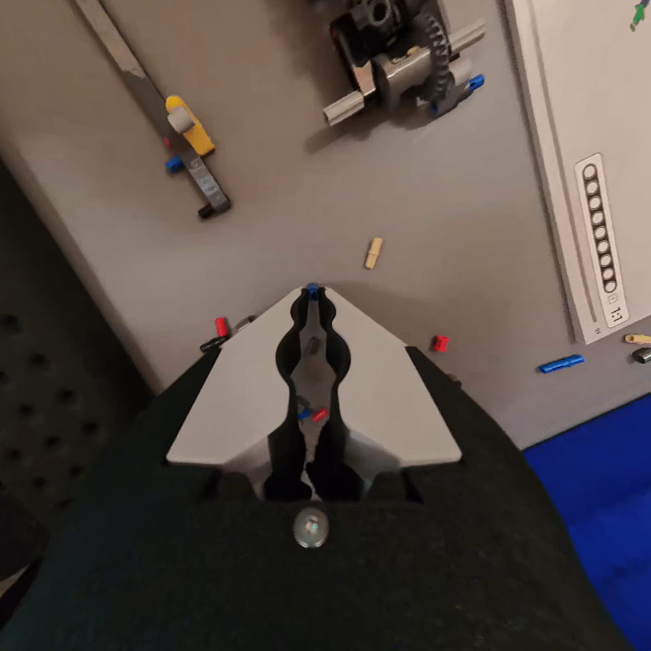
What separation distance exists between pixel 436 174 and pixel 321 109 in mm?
63

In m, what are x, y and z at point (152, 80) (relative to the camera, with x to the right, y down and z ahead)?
(-0.076, -0.107, 0.127)

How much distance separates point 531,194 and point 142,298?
21.1cm

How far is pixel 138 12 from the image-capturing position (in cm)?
12.0

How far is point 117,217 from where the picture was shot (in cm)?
14.3

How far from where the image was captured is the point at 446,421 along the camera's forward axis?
0.073 metres

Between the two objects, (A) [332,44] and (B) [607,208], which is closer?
(A) [332,44]

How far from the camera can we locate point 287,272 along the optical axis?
0.159 meters

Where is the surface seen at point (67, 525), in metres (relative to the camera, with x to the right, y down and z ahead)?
(-0.046, 0.036, 0.052)

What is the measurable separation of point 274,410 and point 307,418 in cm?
12.0

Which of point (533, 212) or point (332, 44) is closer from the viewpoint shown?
point (332, 44)

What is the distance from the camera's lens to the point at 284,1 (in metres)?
0.123

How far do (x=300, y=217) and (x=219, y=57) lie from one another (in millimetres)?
74

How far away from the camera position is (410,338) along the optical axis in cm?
17.6

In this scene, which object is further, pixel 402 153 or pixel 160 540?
pixel 402 153

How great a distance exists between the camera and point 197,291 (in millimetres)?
158

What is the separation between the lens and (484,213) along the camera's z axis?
15.7cm

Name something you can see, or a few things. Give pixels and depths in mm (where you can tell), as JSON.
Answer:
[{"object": "small blue pin", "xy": [312, 290]}, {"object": "grey table", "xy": [307, 204], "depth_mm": 149}]
